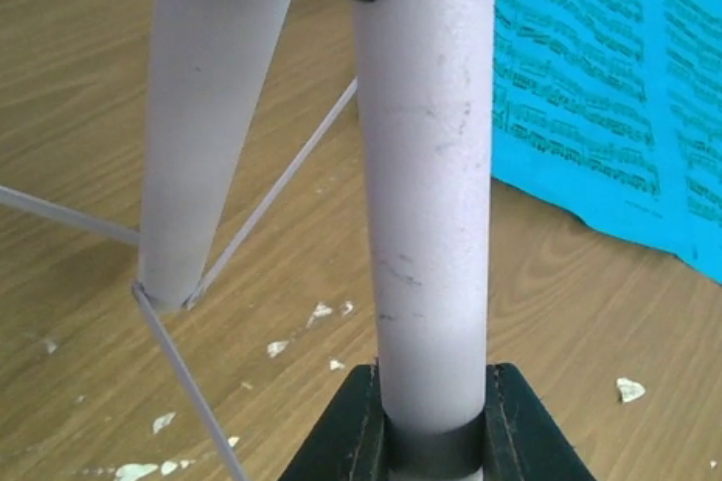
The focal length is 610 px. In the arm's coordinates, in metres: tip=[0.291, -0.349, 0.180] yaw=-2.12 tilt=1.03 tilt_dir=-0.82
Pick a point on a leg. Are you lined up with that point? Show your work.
Leg: at (424, 38)
Where the gripper would land if lowered vertically: (438, 403)
Gap right in the image ≈ -0.024 m
Gap up in the image ≈ 0.023 m
Image right, in the arm's axes = (cos(yaw), sin(yaw)) = (cos(-2.12), sin(-2.12)) = (-0.522, -0.853)
Image up, in the arm's axes = (-sin(yaw), cos(yaw)) = (0.853, -0.522)
Move = gap right × image right + gap up × image up = -0.024 × (-0.522, -0.853) + 0.023 × (0.853, -0.522) = (0.032, 0.008) m
New position = tip + move = (0.291, -0.349) + (0.032, 0.008) = (0.323, -0.341) m
Distance to move = √(0.032² + 0.008²) = 0.033 m
Lined up (within 0.02 m)? 0.033 ≥ 0.02, so no
